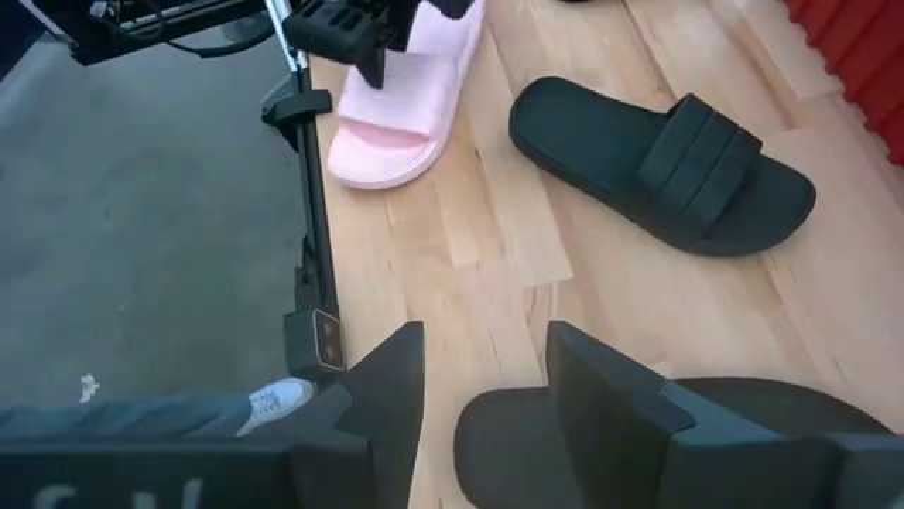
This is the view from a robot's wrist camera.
When the black slide located at (673, 167) and the pale pink foam slide located at (397, 119) are compared by camera distance, the farther is the pale pink foam slide.
In reality, the black slide located at (673, 167) is four inches wide.
Lengthwise, the black slide located at (673, 167) comes in at around nine inches.
distance from the black slide located at (673, 167) to the pale pink foam slide located at (397, 119) is roughly nine inches
